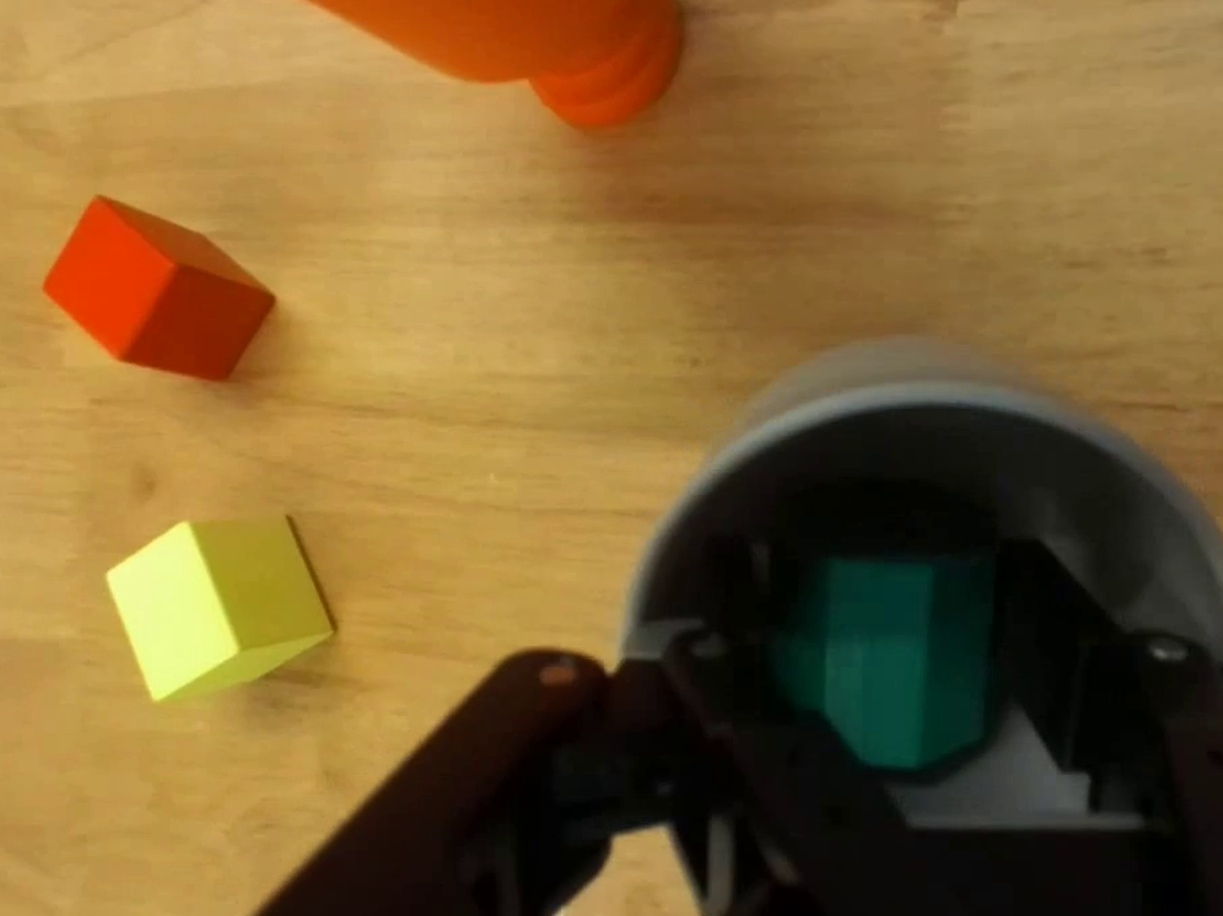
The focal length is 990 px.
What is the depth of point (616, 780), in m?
0.116
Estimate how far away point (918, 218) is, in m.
0.207
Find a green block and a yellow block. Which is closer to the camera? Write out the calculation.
Green block: at (887, 662), depth: about 15.4 cm
Yellow block: at (221, 612), depth: about 22.3 cm
Depths: 15.4 < 22.3
Answer: green block
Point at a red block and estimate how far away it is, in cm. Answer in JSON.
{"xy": [160, 291], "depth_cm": 22.8}
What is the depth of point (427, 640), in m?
0.238
